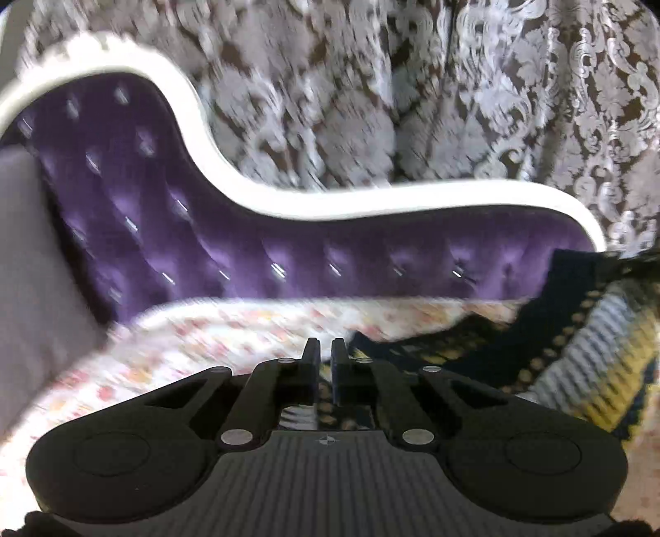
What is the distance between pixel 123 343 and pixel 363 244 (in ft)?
1.326

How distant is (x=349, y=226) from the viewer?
47.2cm

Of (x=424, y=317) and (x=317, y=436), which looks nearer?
(x=317, y=436)

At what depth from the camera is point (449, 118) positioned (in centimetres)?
41.1

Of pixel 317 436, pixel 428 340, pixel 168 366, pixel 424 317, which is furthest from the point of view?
pixel 424 317

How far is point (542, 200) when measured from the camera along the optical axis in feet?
1.439

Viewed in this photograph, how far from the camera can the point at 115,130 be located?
375 mm

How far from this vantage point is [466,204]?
45.4 cm

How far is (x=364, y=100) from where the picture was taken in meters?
0.413

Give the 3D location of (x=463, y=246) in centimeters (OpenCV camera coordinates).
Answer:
(21.5, -4.6, 44.8)

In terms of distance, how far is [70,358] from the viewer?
0.292 meters

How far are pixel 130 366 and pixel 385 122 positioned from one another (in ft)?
1.658

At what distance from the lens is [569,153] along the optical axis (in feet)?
1.337

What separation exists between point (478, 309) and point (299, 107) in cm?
43.4

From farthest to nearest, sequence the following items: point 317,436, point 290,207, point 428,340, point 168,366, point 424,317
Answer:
point 290,207
point 424,317
point 428,340
point 168,366
point 317,436

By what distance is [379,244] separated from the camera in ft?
1.527

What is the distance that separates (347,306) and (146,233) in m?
0.344

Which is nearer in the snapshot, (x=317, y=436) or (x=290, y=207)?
(x=317, y=436)

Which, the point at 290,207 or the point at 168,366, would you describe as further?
the point at 290,207

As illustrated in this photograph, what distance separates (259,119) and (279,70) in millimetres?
88

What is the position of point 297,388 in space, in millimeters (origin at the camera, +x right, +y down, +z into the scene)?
(-9, 36, 95)

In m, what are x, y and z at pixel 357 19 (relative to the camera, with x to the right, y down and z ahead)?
(0.048, -0.393, 0.350)

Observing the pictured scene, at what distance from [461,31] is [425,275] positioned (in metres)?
0.397
